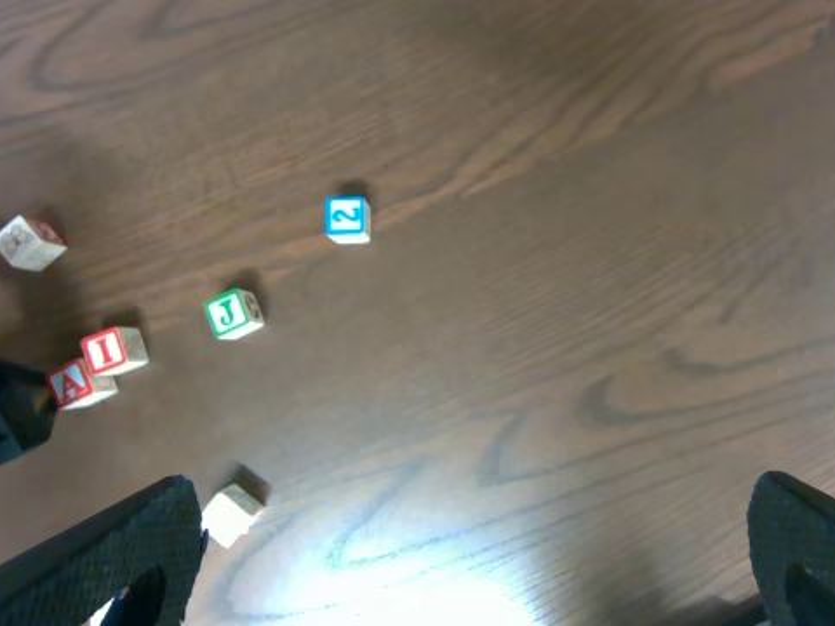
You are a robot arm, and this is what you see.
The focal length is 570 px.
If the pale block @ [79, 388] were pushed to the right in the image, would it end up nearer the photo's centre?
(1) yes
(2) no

1

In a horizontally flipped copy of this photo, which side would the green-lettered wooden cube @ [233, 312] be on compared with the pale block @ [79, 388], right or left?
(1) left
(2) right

1

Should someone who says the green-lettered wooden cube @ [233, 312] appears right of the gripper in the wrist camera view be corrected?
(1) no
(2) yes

2

